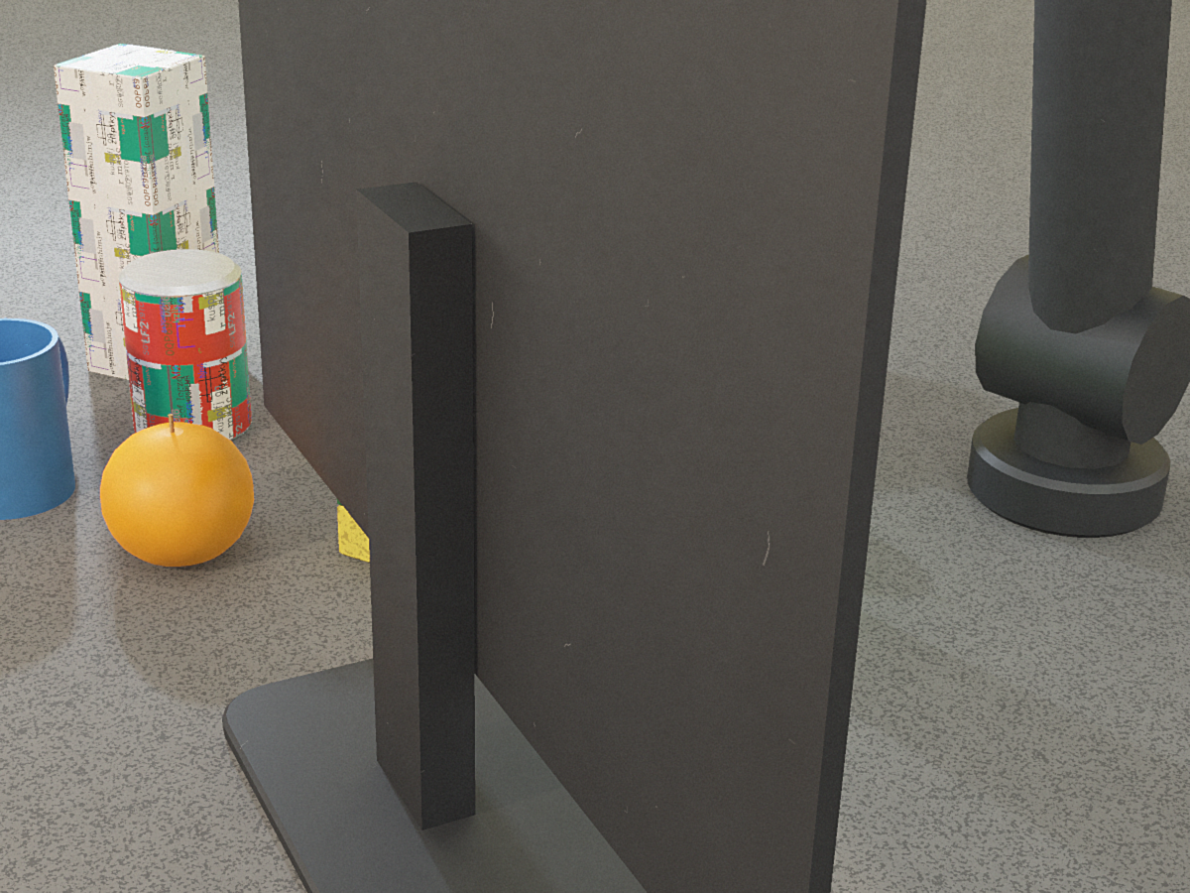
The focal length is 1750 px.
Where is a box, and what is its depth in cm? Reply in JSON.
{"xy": [132, 175], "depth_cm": 111.6}
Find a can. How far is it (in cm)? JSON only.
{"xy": [186, 340], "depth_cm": 105.7}
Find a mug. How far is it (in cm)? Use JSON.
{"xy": [33, 420], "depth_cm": 99.2}
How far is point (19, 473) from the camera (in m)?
0.999
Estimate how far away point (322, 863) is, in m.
0.729
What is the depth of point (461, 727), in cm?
73.7
